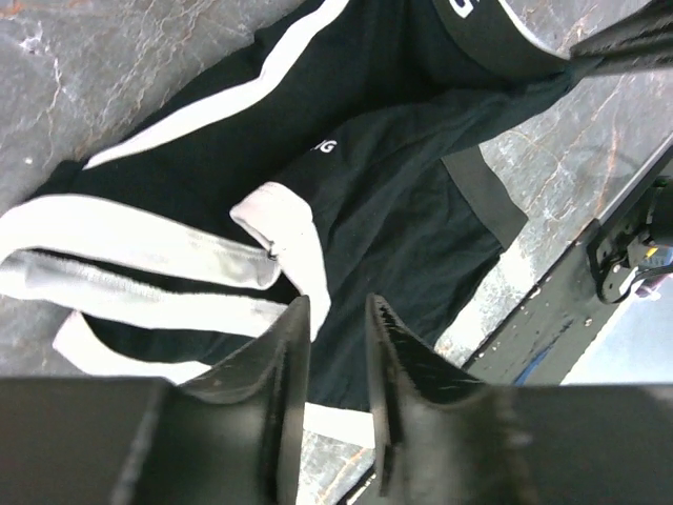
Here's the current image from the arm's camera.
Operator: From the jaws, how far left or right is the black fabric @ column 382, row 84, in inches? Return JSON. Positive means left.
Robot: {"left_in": -0.8}
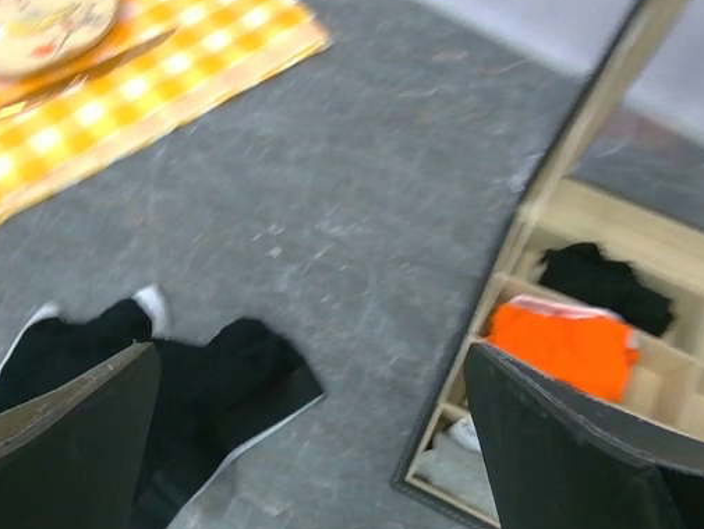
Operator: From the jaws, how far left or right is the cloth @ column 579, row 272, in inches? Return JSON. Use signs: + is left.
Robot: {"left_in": -8.3}
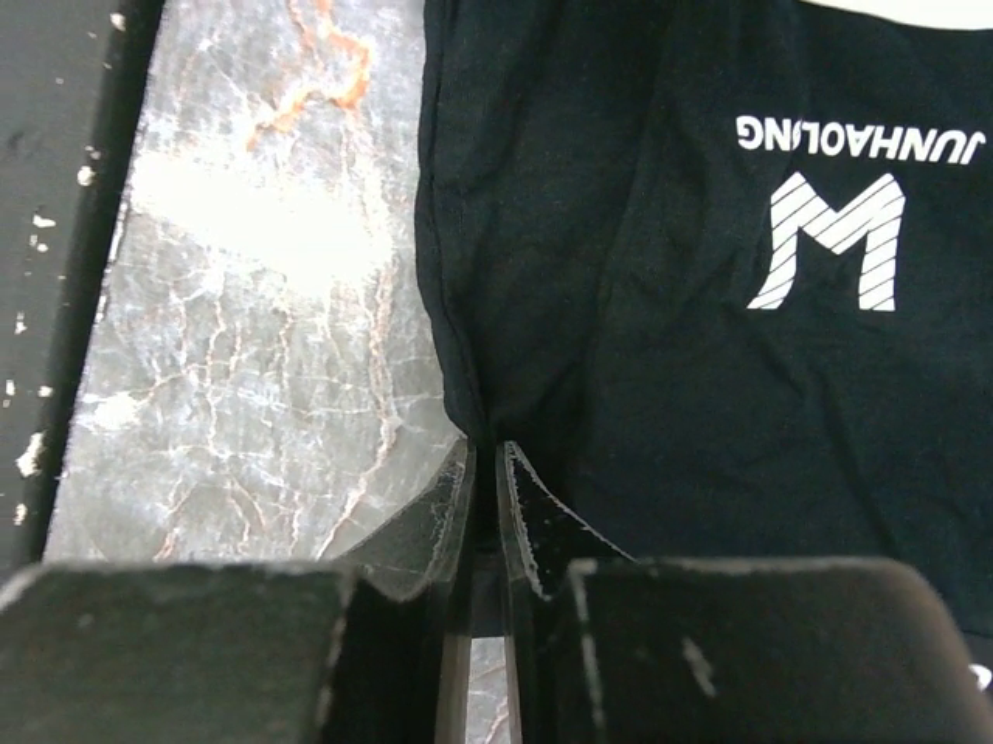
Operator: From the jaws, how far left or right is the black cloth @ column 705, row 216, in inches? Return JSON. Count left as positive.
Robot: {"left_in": -1.8}
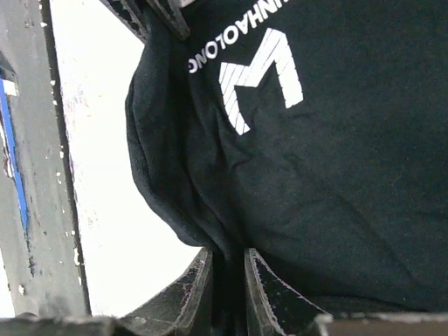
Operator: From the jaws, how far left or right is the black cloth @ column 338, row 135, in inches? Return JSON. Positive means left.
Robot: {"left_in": -1.5}
